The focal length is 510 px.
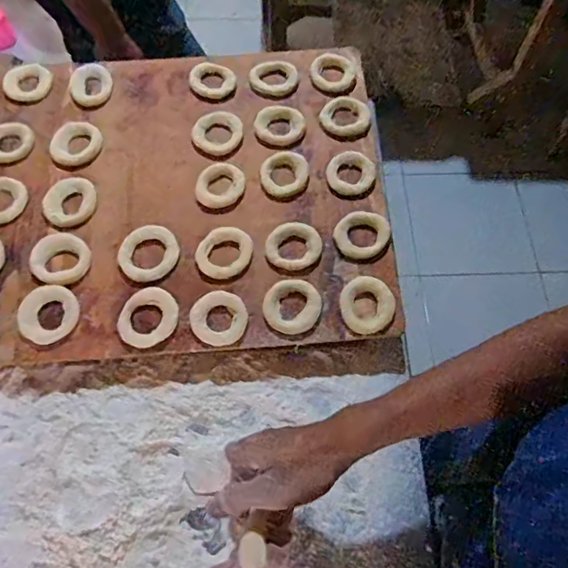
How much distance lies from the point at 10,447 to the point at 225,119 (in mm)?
451

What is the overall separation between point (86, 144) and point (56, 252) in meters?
0.155

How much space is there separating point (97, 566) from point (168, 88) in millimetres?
568

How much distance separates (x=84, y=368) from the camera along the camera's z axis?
1.868ft

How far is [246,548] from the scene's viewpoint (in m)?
0.386

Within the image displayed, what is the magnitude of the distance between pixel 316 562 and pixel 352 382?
18.1 centimetres

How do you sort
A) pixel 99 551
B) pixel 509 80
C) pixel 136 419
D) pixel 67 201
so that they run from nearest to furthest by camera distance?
pixel 99 551 → pixel 136 419 → pixel 67 201 → pixel 509 80

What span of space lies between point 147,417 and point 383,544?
0.895ft

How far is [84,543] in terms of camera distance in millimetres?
478

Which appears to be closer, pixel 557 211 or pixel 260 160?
pixel 260 160

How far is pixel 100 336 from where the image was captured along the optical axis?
1.844 ft

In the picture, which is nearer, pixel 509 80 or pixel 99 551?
pixel 99 551

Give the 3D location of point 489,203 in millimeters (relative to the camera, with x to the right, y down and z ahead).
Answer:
(733, -287, 1794)

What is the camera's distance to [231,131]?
654 millimetres

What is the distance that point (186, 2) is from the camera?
101.22 inches

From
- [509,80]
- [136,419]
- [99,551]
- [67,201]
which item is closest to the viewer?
[99,551]

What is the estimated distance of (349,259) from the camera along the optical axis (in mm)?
583

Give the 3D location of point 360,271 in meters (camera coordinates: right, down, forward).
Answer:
(0.088, -0.014, 0.578)

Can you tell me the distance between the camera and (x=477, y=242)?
5.957 ft

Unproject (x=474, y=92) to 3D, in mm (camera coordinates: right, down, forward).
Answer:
(704, -707, 1858)

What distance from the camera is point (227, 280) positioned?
1.884 feet

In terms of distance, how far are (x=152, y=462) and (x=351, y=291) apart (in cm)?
27.6

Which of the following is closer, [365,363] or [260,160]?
[365,363]
